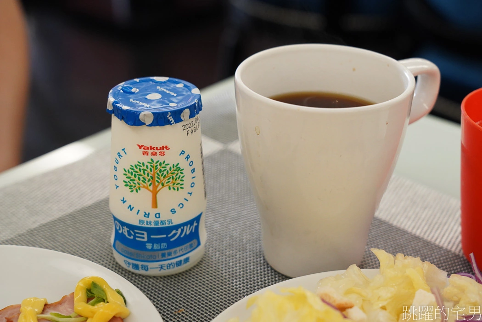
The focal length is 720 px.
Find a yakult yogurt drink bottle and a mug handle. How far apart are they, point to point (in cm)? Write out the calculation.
Yakult yogurt drink bottle: pixel (156, 175), depth ≈ 34.2 cm
Mug handle: pixel (423, 86), depth ≈ 37.7 cm
Difference across the image ≈ 14.2 cm
Depth difference = 37.7 - 34.2 = 3.5 cm
Straight-line distance = sqrt(difference across the image^2 + depth difference^2) = sqrt(14.2^2 + 3.5^2) = 14.6 cm
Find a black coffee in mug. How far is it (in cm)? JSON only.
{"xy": [321, 99], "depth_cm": 37.6}
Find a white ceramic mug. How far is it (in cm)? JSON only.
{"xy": [325, 146], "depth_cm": 31.6}
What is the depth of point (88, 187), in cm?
44.4
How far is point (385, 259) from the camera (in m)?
0.320
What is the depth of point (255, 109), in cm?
32.4
